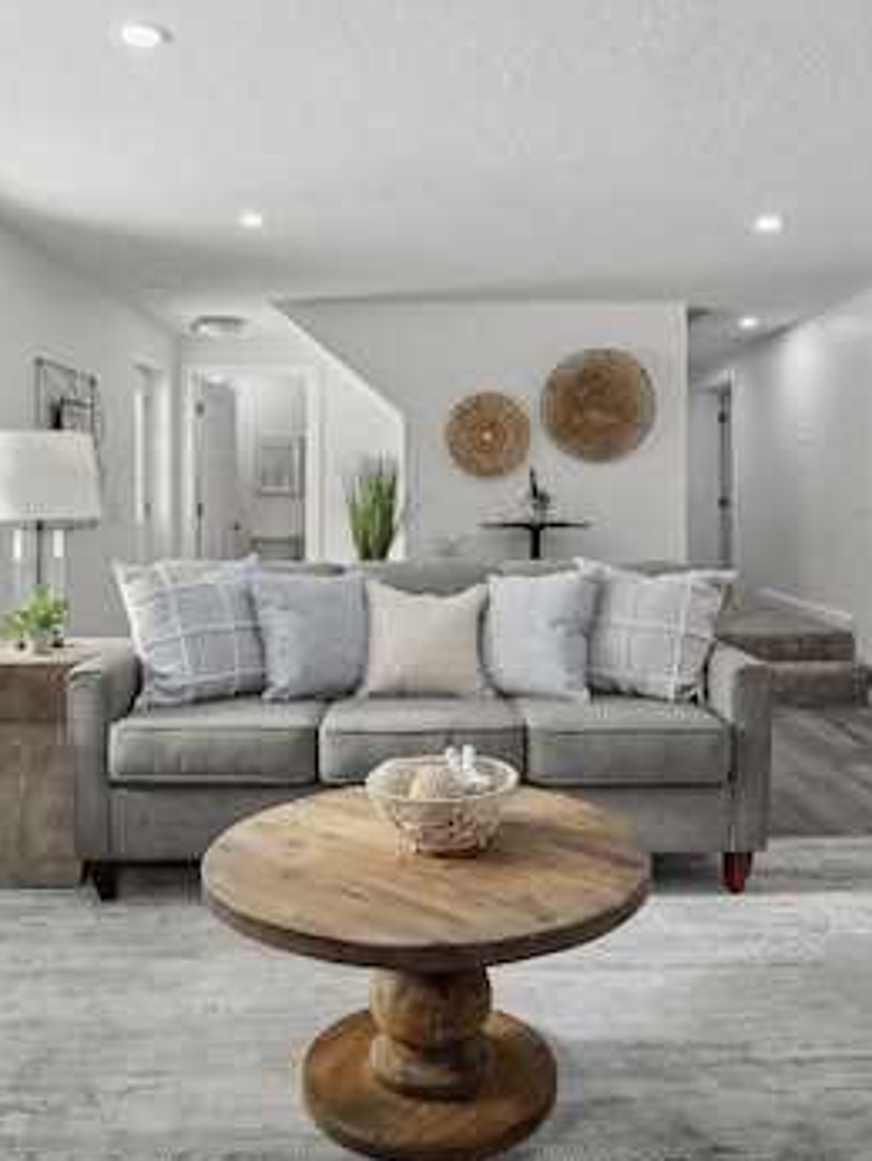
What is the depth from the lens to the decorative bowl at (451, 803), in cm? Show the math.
Opposite edges: (364, 784), (518, 784)
Physical span across the line of sight ≈ 27.9 cm
Apparent span = 518 - 364 = 154 px
Focal length ≈ 990 px
Distance from the camera = focal length × physical span / apparent span = 990 × 27.9 / 154 = 179.4 cm
